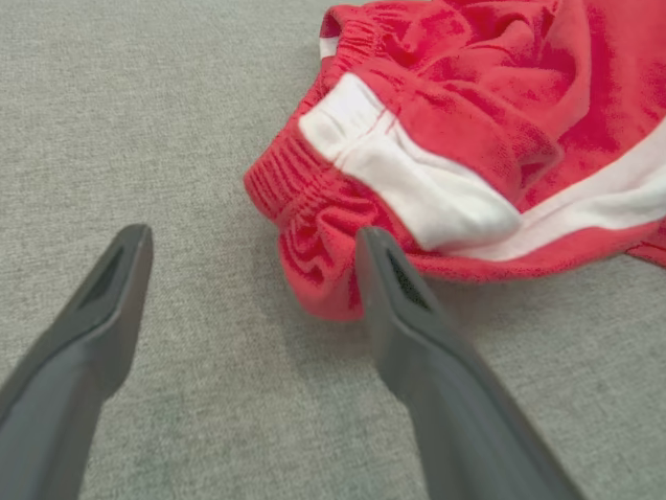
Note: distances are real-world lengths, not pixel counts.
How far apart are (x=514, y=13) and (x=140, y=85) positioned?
0.559ft

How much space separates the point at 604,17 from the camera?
18.5cm

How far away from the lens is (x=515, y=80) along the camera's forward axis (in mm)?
173

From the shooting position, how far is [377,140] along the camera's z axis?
12.8 centimetres

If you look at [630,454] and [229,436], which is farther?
[630,454]

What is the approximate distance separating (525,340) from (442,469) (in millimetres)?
114

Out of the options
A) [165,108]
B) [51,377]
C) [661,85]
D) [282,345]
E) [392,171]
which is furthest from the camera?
[165,108]

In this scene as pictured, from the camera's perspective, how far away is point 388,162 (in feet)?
0.413

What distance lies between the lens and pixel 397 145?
12.8 centimetres

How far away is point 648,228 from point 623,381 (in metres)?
0.053

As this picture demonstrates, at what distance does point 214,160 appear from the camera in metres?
0.196

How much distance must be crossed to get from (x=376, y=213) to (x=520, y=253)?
43 mm

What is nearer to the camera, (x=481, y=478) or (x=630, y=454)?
(x=481, y=478)

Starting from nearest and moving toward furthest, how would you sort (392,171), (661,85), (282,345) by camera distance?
(392,171) → (282,345) → (661,85)

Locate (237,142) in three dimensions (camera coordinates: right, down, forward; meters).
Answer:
(-0.039, -0.045, 0.206)

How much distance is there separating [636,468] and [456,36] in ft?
0.600

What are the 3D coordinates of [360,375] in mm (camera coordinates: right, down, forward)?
(7, 36, 155)

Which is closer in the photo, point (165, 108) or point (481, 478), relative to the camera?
point (481, 478)

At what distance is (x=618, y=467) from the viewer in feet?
0.530

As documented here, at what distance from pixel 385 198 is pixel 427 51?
0.140 metres

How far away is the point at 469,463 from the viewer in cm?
6.9

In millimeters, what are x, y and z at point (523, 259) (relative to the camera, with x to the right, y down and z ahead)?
(49, 2, 144)

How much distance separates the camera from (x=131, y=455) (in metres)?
0.124
